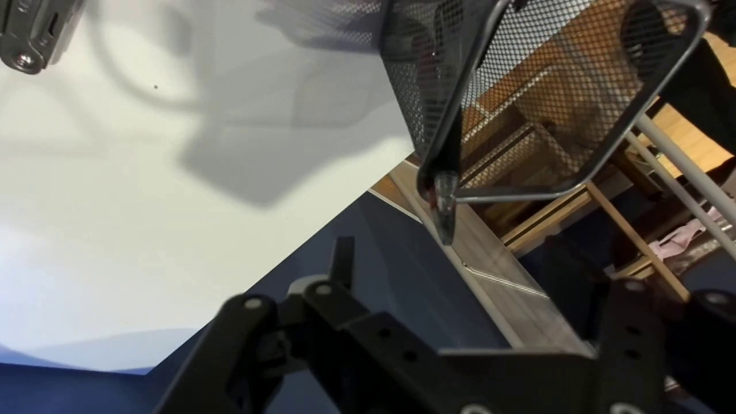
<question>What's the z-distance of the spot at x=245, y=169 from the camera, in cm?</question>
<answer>I'd estimate 28.0 centimeters.</answer>
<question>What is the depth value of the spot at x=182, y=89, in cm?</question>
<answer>Approximately 23.0 centimeters.</answer>
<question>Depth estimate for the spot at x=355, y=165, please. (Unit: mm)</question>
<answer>Close to 305 millimeters.</answer>
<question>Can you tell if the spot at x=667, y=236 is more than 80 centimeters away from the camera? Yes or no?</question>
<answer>Yes.</answer>
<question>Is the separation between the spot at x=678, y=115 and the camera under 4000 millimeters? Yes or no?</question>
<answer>Yes.</answer>
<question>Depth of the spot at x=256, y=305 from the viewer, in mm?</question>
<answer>Roughly 110 millimeters.</answer>
